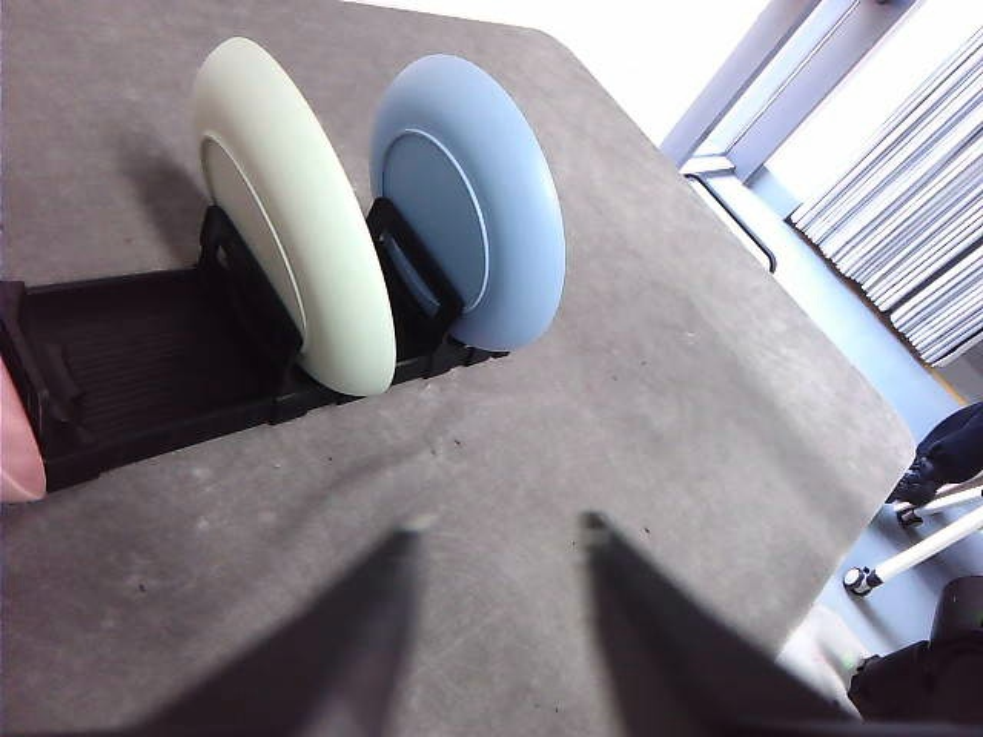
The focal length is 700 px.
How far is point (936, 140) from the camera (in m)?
2.966
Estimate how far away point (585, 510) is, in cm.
51.6
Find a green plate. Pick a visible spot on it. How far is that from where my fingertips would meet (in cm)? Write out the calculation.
Where the fingertips would meet: at (508, 536), depth ≈ 12.3 cm
Green plate: at (300, 215), depth ≈ 29.9 cm
Ahead = object depth - fingertip depth = 29.9 - 12.3 = 17.6 cm
Right of the fingertips ≈ -8.8 cm
Down from the fingertips ≈ -9.5 cm
Total distance = √(ahead² + right² + down²) = √(17.6² + (-8.8)² + (-9.5)²) = 21.9 cm
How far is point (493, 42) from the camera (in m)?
0.945
